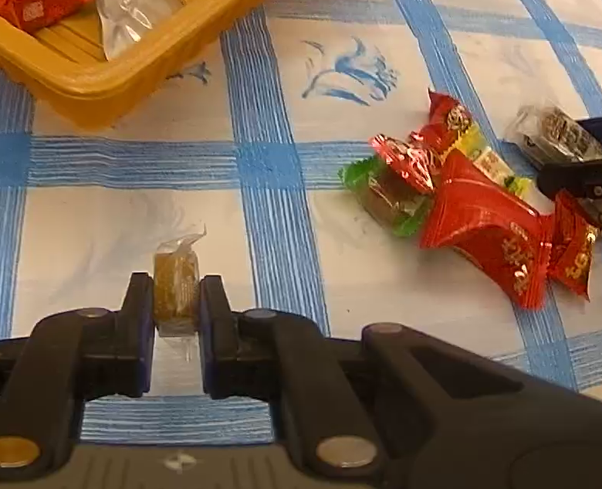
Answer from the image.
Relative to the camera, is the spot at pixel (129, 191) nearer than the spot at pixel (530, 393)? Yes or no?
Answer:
no
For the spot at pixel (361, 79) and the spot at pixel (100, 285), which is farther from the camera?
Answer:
spot at pixel (361, 79)
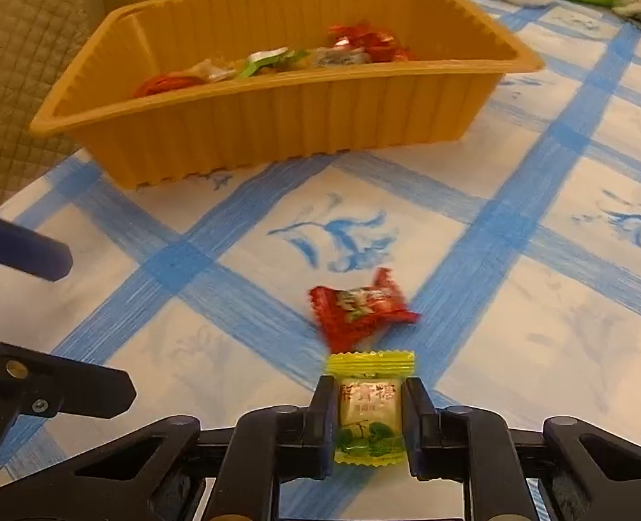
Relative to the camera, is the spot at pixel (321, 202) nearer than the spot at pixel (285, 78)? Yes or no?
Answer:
no
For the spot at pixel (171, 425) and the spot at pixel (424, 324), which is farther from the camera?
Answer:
spot at pixel (424, 324)
